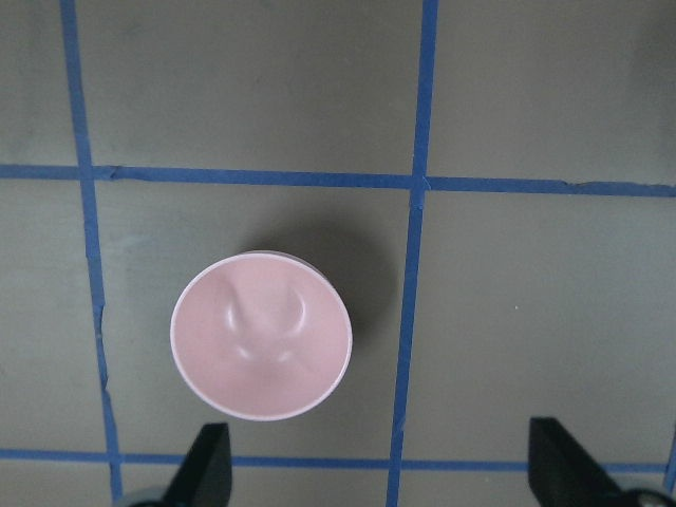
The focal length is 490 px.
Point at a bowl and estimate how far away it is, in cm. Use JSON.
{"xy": [261, 330], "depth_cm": 37.5}
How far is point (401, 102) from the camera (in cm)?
33.4
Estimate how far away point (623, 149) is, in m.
0.342
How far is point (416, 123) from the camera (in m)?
0.337
